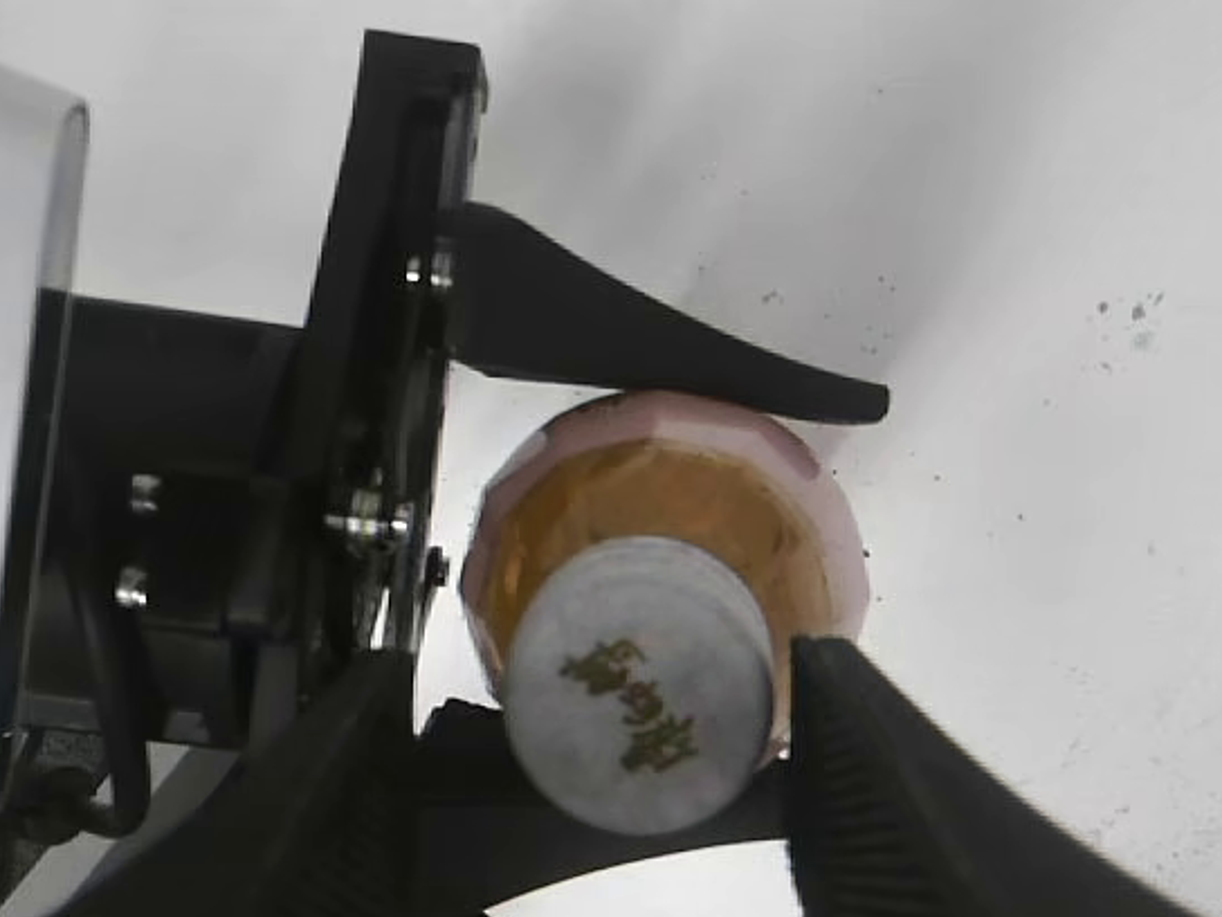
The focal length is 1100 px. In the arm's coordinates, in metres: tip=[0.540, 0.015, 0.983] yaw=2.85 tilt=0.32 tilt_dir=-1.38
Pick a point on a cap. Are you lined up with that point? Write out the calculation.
Cap: pixel (643, 700)
Going straight down, the gripper lands at: (603, 730)
Gap right in the image: about 0.006 m
Gap up in the image: about 0.008 m
Image right, in the arm's axes = (cos(yaw), sin(yaw)) = (cos(2.85), sin(2.85)) = (-0.958, 0.287)
Image up, in the arm's axes = (-sin(yaw), cos(yaw)) = (-0.287, -0.958)
Move = gap right * image right + gap up * image up = 0.006 * (-0.958, 0.287) + 0.008 * (-0.287, -0.958) = (-0.008, -0.006) m
Goal = tip + move = (0.540, 0.015) + (-0.008, -0.006) = (0.532, 0.009) m
Length of the move = sqrt((-0.008)^2 + (-0.006)^2) = 0.010 m
Lined up (within 0.02 m)? 0.010 < 0.02, so yes
